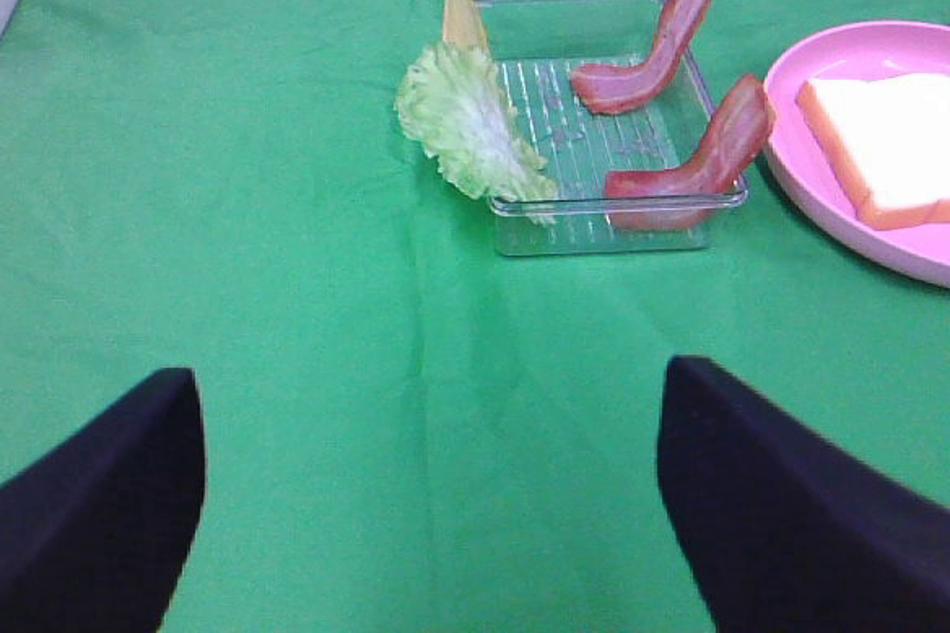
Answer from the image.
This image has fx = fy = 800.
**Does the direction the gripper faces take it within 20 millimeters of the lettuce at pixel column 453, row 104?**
no

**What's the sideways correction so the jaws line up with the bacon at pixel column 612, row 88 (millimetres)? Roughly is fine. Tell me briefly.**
Best guess: 130 millimeters to the right.

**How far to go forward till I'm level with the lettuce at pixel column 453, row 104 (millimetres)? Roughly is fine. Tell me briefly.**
The lettuce at pixel column 453, row 104: 327 millimeters.

